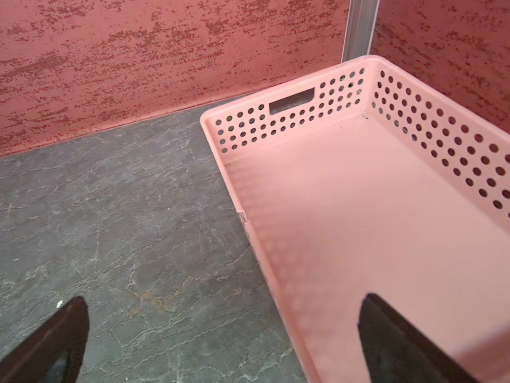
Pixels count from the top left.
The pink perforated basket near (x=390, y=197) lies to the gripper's right.
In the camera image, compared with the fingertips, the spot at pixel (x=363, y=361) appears lower.
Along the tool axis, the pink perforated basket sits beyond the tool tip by 20 centimeters.
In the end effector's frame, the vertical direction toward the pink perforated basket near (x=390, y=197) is down.
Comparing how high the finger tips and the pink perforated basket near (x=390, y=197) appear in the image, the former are lower.
